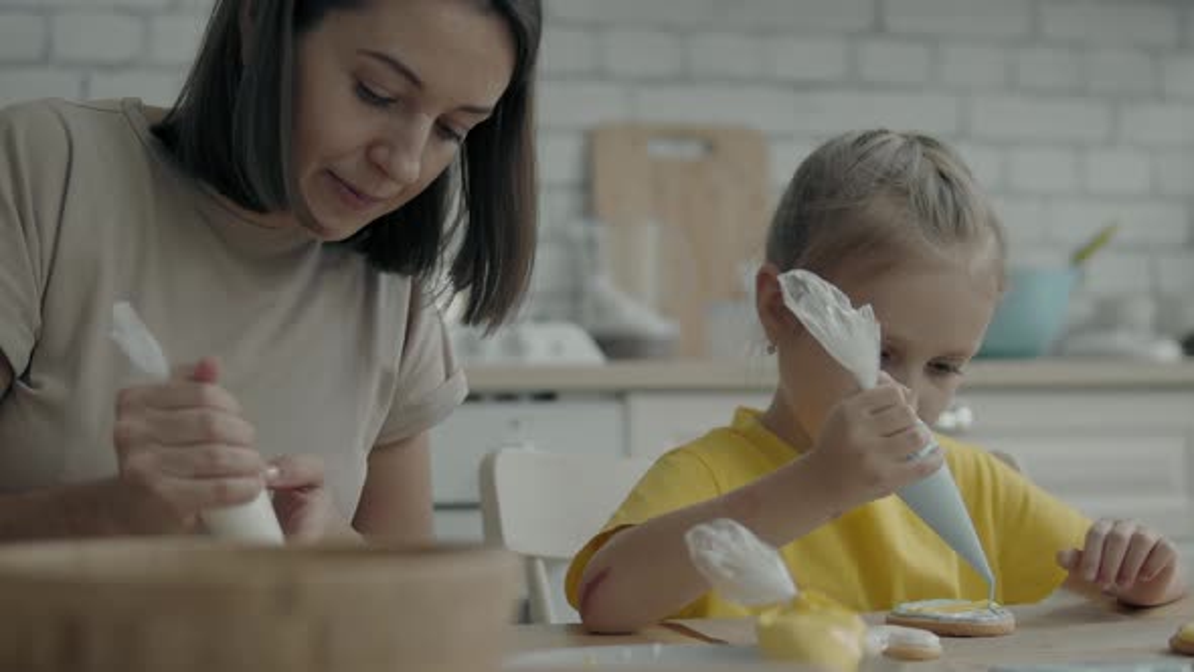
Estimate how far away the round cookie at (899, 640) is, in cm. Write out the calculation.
Endpoints: (866, 637), (942, 649)
Real size ≈ 4.7 cm
Size in the image = √((942 − 866)² + (649 − 637)²) = 77 px
Focal length ≈ 1430 px
Depth = focal length × real size ÷ size in the image = 1430 × 4.7 ÷ 77 = 87.3 cm
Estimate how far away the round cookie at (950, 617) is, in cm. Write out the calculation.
Endpoints: (886, 617), (1014, 617)
Real size ≈ 8.8 cm
Size in the image = 1014 − 886 = 128 px
Depth = focal length × real size ÷ size in the image = 1430 × 8.8 ÷ 128 = 98.3 cm
